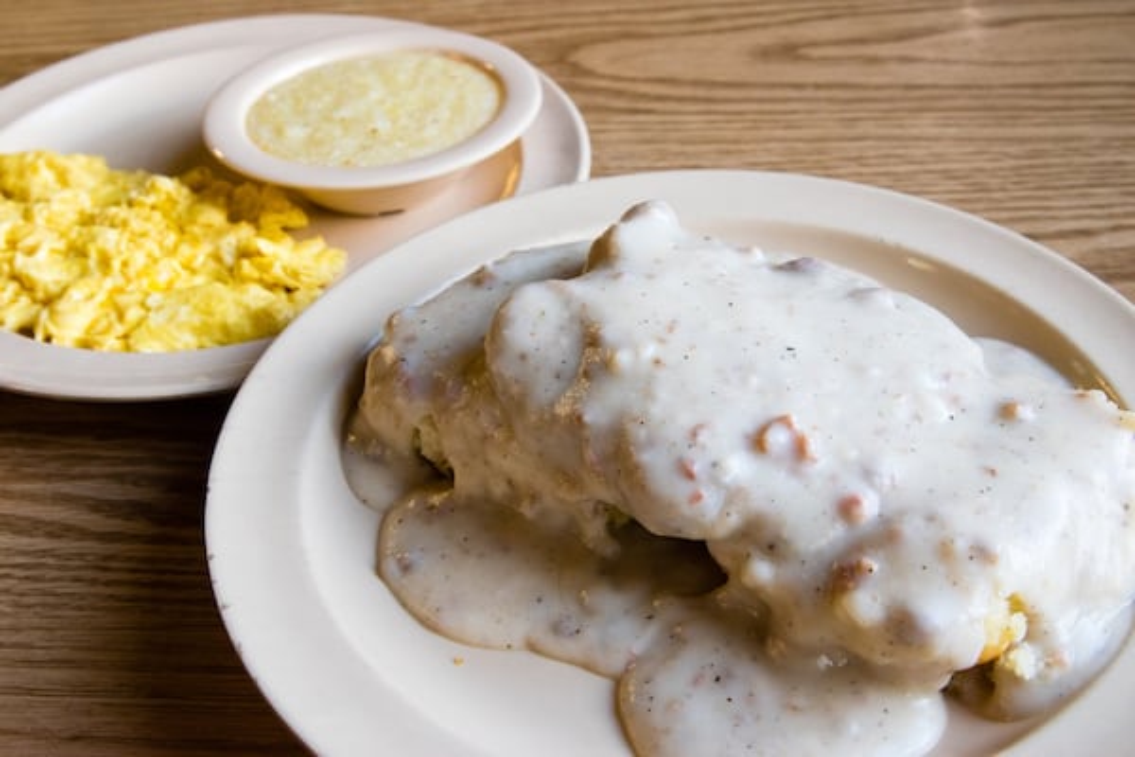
Camera distance of the small white ramekin at pixel [369, 178] in centimeters?
Approximately 60.5 centimetres.
Estimate the distance from the camera to the spot at [420, 413]. In centimeters, please.
Approximately 50.2 centimetres.
At what distance from the camera does the spot at [305, 458] appear in centimeters?
Approximately 50.2 centimetres.
depth of the spot at [48, 458]
In centimeters, please.
Approximately 53.7 centimetres.
